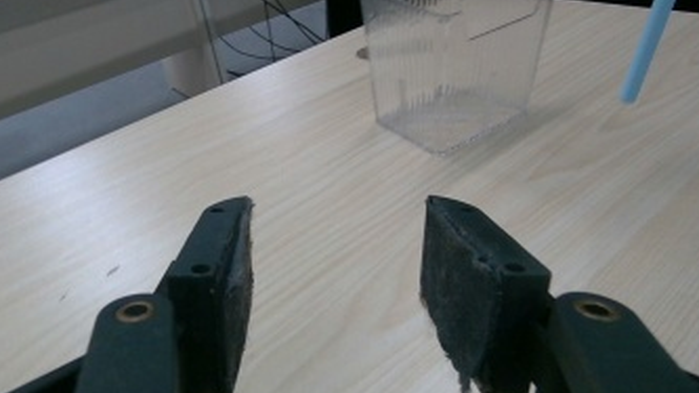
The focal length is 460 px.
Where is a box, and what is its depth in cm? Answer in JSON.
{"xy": [458, 47], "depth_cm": 29.1}
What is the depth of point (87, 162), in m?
0.412
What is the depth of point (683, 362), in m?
0.196
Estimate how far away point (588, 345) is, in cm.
5.9
